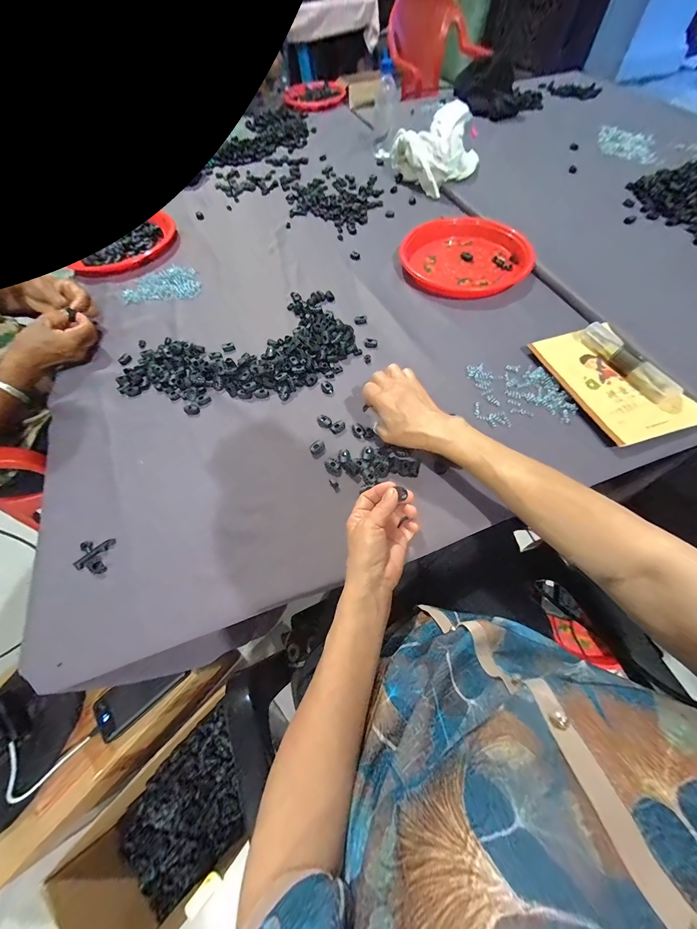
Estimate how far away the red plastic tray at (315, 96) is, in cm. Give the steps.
Opposite edges: (283, 101), (347, 92)
Actual size ≈ 25.1 cm
Apparent size = √((347 - 283)² + (101 - 92)²) = 65 px
Focal length ≈ 310 px
Distance from the camera = focal length × actual size / apparent size = 310 × 25.1 / 65 = 119.7 cm
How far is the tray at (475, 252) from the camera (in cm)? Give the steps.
Opposite edges: (398, 255), (536, 255)
Actual size ≈ 27.1 cm
Apparent size = 536 - 398 = 138 px
Distance from the camera = focal length × actual size / apparent size = 310 × 27.1 / 138 = 60.9 cm
